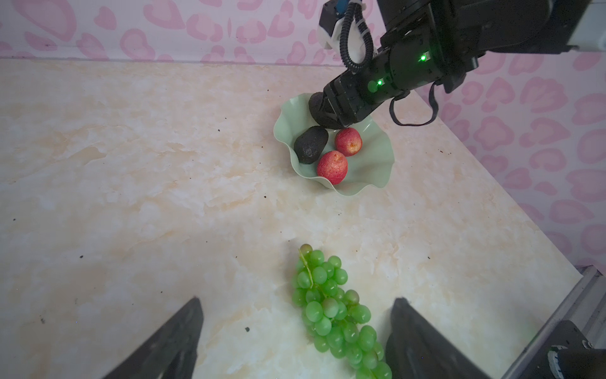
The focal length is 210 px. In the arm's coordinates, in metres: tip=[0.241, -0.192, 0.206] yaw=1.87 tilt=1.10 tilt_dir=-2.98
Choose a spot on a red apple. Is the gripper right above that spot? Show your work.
Red apple: pixel (333, 161)
Spot straight below the gripper: (249, 335)
Gap right in the image ≈ 0.108 m
Gap up in the image ≈ 0.232 m
Image right, in the arm's axes = (cos(yaw), sin(yaw)) = (cos(1.87), sin(1.87)) = (-0.295, 0.956)
Image up, in the arm's axes = (-sin(yaw), cos(yaw)) = (-0.956, -0.295)
Move = gap right × image right + gap up × image up = 0.108 × (-0.295, 0.956) + 0.232 × (-0.956, -0.295) = (-0.254, 0.035) m
Target = tip + move = (0.241, -0.192) + (-0.254, 0.035) = (-0.013, -0.157) m
Distance to move = √((-0.254)² + 0.035²) = 0.256 m
Lined up (within 0.02 m)? 0.256 ≥ 0.02, so no
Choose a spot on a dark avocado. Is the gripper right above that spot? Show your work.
Dark avocado: pixel (310, 142)
Spot straight below the gripper: (249, 335)
Gap right in the image ≈ 0.069 m
Gap up in the image ≈ 0.264 m
Image right, in the arm's axes = (cos(yaw), sin(yaw)) = (cos(1.87), sin(1.87)) = (-0.295, 0.956)
Image up, in the arm's axes = (-sin(yaw), cos(yaw)) = (-0.956, -0.295)
Move = gap right × image right + gap up × image up = 0.069 × (-0.295, 0.956) + 0.264 × (-0.956, -0.295) = (-0.273, -0.012) m
Target = tip + move = (0.241, -0.192) + (-0.273, -0.012) = (-0.032, -0.204) m
Distance to move = √((-0.273)² + (-0.012)²) = 0.273 m
Lined up (within 0.02 m)? 0.273 ≥ 0.02, so no
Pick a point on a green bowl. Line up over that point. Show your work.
Green bowl: pixel (369, 165)
Spot straight below the gripper: (249, 335)
Gap right in the image ≈ 0.202 m
Gap up in the image ≈ 0.267 m
Image right, in the arm's axes = (cos(yaw), sin(yaw)) = (cos(1.87), sin(1.87)) = (-0.295, 0.956)
Image up, in the arm's axes = (-sin(yaw), cos(yaw)) = (-0.956, -0.295)
Move = gap right × image right + gap up × image up = 0.202 × (-0.295, 0.956) + 0.267 × (-0.956, -0.295) = (-0.315, 0.114) m
Target = tip + move = (0.241, -0.192) + (-0.315, 0.114) = (-0.074, -0.078) m
Distance to move = √((-0.315)² + 0.114²) = 0.335 m
Lined up before moving (within 0.02 m)? 0.335 ≥ 0.02, so no
